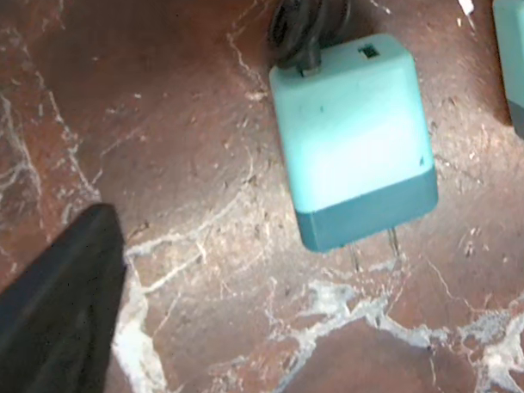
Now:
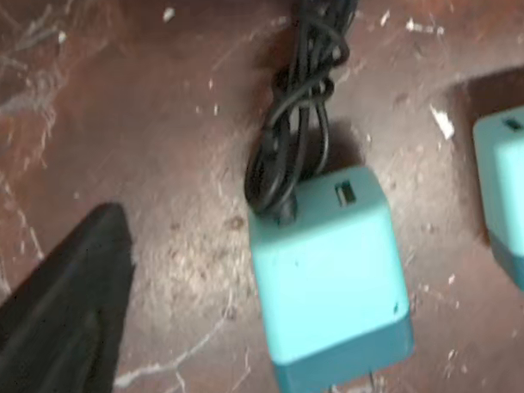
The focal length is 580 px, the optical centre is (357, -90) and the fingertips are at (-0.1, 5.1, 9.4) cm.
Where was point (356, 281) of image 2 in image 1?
[381, 131]
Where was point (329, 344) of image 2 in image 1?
[354, 194]
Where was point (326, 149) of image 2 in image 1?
[348, 14]
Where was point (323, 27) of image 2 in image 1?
out of view
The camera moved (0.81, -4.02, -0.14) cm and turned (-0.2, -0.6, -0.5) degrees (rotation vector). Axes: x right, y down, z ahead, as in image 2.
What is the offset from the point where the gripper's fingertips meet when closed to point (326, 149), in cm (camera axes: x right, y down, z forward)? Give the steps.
Same point in image 1: (348, 14)
Lens distortion: small
Corrected for the turn = (348, 14) rotated by (0.2, 0.6, 0.5) degrees = (353, 12)
Parallax in y = 12 - 149 = -137 px
Pixels from centre = 12 - (-90) = 102 px
Depth = (focal length · move down - pixels from centre · move ahead) / parallax = (580 · (-4.02) - 102 · (-0.14)) / (-137) = (-2331.6 - (-14.28)) / (-137) = -2317.32 / (-137) = 16.9 cm
Right of the camera ≈ -0.9 cm
Down from the camera ≈ 6.5 cm
Offset = (right, down, depth) - fingertips = (-0.9, 6.5, 16.9) - (-0.1, 5.1, 9.4) = (-0.8, 1.4, 7.5) cm
If I closed now, would that point be between the fingertips? no
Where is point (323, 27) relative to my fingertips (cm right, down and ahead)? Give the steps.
Same point in image 1: out of view, so can't triangulate
Estimated depth ≈ 17.0 cm
Right of the camera ≈ -1.0 cm
Down from the camera ≈ 3.2 cm
Offset = (right, down, depth) - fingertips = (-1.0, 3.2, 17.0) - (-0.1, 5.1, 9.4) = (-0.9, -1.9, 7.6) cm
If I closed now, would that point be between the fingertips? no
